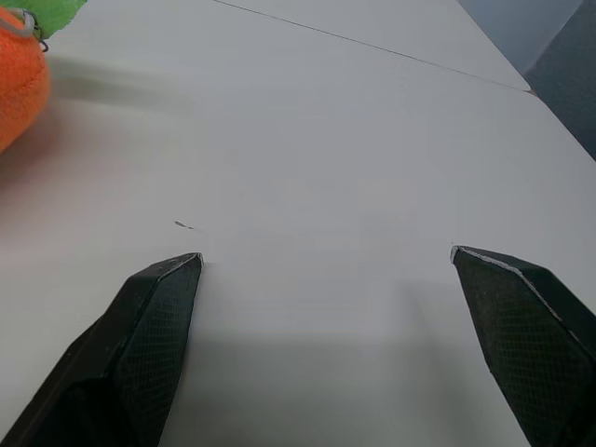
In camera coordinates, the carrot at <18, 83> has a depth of 10 cm.
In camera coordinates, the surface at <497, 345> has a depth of 8 cm.
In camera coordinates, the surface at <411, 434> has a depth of 9 cm.
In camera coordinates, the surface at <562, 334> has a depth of 6 cm.
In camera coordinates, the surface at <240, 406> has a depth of 9 cm.
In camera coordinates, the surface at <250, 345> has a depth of 10 cm.
